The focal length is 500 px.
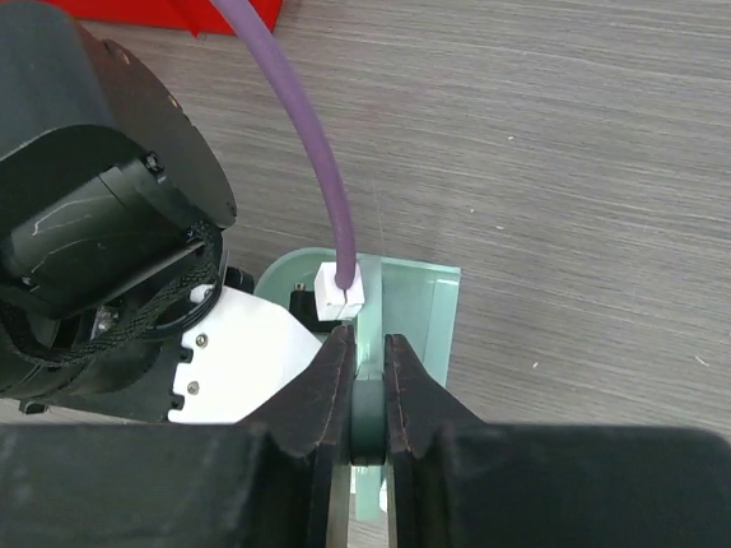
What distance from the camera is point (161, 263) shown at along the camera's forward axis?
13.9 cm

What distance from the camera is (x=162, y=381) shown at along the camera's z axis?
0.693 feet

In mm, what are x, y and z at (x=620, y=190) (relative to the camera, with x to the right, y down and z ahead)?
(164, -54, 315)

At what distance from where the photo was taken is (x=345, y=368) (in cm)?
10.9

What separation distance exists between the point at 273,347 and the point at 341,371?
0.097m

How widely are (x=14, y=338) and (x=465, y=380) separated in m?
0.236

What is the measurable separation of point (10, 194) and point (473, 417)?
10.6 centimetres

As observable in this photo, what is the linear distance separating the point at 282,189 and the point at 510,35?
0.196m

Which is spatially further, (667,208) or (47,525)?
(667,208)

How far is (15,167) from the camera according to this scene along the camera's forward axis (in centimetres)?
10.3

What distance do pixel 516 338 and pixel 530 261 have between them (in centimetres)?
5.0

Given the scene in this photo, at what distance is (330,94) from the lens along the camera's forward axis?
0.370m

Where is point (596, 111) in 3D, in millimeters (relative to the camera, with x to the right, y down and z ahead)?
(154, -108, 329)

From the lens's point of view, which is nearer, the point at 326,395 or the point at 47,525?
the point at 47,525

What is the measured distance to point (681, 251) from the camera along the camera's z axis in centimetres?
29.9

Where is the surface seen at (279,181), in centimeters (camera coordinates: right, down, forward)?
(-6.2, -6.7, 36.3)

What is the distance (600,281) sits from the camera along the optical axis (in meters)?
0.305

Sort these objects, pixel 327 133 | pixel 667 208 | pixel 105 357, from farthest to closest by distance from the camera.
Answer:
1. pixel 327 133
2. pixel 667 208
3. pixel 105 357

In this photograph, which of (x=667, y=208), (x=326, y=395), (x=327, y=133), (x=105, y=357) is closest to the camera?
(x=326, y=395)

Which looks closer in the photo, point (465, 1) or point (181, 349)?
point (181, 349)

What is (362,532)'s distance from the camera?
30.0 cm

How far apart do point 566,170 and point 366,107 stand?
0.146 metres

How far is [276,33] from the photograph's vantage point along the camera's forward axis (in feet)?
1.282
